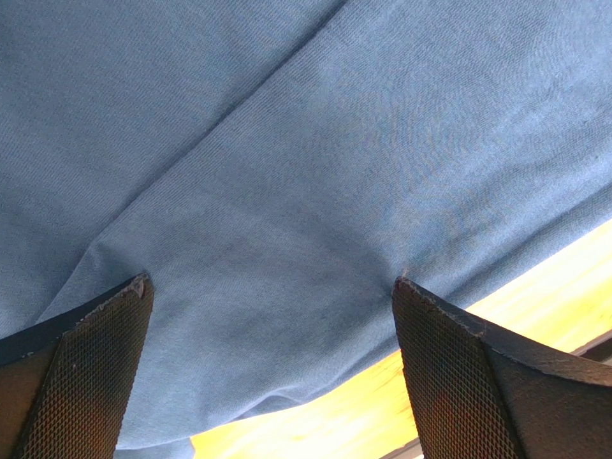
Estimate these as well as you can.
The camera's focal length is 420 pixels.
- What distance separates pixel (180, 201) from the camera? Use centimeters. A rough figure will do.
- Roughly 12 centimeters.
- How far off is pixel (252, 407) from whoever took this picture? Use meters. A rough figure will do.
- 0.19 meters from the camera.
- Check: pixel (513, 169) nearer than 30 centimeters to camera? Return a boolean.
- true
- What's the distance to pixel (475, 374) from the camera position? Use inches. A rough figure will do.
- Maybe 4 inches.
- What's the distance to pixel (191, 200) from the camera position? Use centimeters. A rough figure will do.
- 13 centimeters.
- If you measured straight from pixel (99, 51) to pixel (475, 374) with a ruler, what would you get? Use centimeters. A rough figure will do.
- roughly 11 centimeters
